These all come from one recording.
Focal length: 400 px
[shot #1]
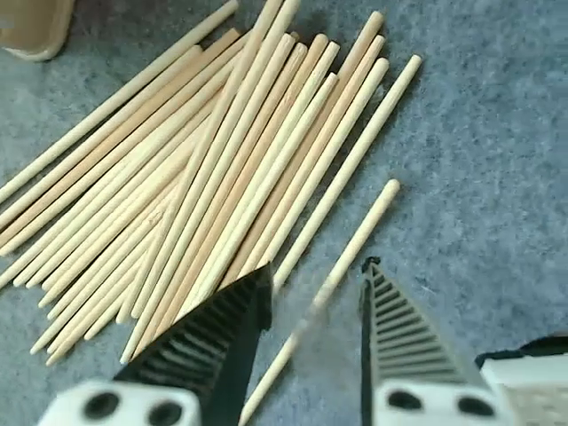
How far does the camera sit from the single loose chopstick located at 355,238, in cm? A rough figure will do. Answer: 18 centimetres.
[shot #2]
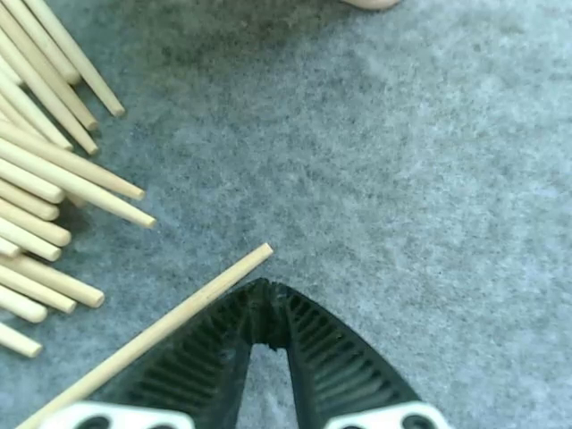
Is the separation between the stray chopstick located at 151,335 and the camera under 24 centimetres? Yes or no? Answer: Yes.
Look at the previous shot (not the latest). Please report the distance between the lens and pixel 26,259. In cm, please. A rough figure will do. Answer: 23 centimetres.
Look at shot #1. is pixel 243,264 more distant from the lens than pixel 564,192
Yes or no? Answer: Yes.
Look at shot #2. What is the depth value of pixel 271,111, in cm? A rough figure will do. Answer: 15 centimetres.
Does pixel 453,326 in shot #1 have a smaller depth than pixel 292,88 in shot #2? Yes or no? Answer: No.
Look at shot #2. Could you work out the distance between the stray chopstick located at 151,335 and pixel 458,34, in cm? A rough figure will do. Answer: 16 centimetres.
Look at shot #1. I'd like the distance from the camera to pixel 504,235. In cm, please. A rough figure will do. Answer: 17 centimetres.
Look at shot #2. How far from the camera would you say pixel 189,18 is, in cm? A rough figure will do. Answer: 16 centimetres.
